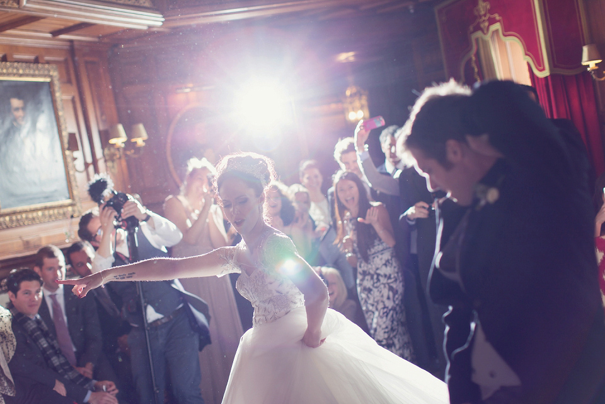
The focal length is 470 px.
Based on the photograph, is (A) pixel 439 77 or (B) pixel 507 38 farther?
(A) pixel 439 77

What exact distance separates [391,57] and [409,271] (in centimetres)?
394

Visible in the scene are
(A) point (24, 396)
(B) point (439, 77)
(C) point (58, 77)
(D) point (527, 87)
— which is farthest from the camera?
(B) point (439, 77)

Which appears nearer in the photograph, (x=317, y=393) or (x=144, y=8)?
(x=317, y=393)

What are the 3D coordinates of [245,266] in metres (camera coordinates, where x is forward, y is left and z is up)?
(2.03, 0.25, -0.27)

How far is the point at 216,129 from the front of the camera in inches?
231

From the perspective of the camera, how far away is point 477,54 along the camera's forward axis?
5.74m

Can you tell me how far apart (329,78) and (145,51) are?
238 cm

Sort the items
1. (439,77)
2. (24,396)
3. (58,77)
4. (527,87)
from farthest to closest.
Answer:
(439,77) > (58,77) > (24,396) > (527,87)

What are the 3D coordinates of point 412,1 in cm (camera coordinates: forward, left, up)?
(602, -140, 255)

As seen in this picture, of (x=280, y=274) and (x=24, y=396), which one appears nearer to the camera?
(x=280, y=274)

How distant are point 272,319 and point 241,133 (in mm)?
4393

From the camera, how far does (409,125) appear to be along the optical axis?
110 centimetres

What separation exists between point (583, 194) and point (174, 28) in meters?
5.23

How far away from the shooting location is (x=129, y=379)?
3328 millimetres

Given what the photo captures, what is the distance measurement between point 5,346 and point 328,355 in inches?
75.8

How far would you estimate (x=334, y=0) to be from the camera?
17.6ft

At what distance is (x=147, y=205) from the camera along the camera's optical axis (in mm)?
5480

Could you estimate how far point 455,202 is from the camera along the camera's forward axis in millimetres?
1114

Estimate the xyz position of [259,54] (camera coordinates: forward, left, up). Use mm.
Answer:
(5867, 536, 1828)

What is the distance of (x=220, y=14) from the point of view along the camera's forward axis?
491 cm

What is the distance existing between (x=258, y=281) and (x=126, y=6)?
3.28m

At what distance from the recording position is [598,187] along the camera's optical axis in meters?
3.79
